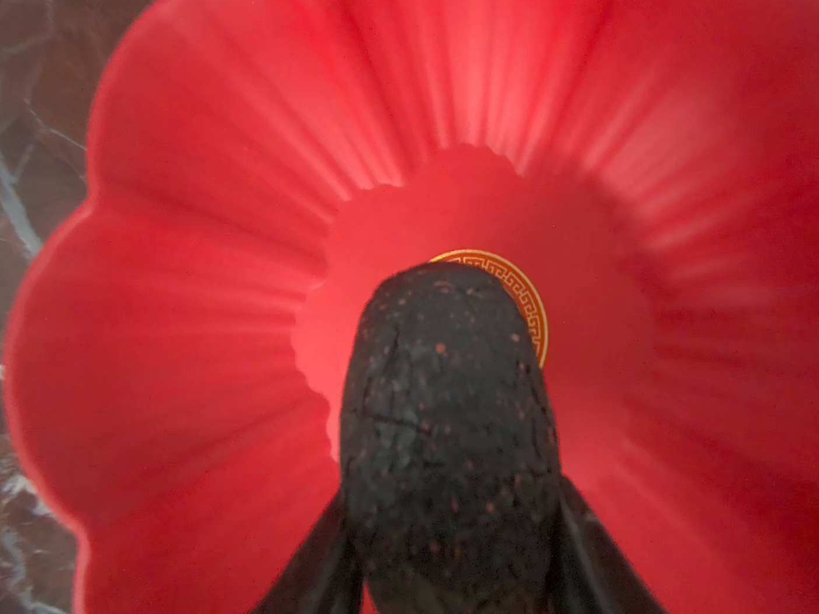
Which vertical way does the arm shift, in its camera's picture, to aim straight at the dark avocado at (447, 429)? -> up
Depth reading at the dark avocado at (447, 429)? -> approximately 7.1 cm
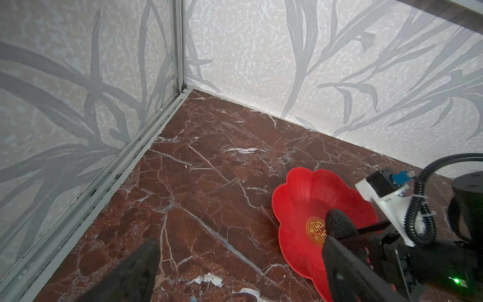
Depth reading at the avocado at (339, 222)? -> approximately 31.8 cm
